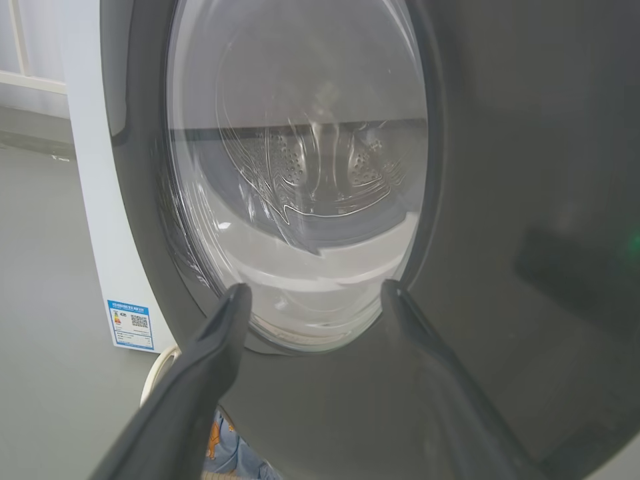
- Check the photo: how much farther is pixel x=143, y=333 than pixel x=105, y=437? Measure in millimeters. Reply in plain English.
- Estimated 81 millimeters.
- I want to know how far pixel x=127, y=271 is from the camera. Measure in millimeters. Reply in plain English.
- It's 489 millimeters away.
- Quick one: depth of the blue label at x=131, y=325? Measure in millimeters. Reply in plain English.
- Its depth is about 549 millimeters.
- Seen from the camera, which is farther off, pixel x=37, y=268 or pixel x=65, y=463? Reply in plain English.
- Probably pixel x=37, y=268.
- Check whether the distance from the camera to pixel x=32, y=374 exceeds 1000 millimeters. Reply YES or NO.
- NO
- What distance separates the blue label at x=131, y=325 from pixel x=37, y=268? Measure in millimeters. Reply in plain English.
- Roughly 362 millimeters in a straight line.
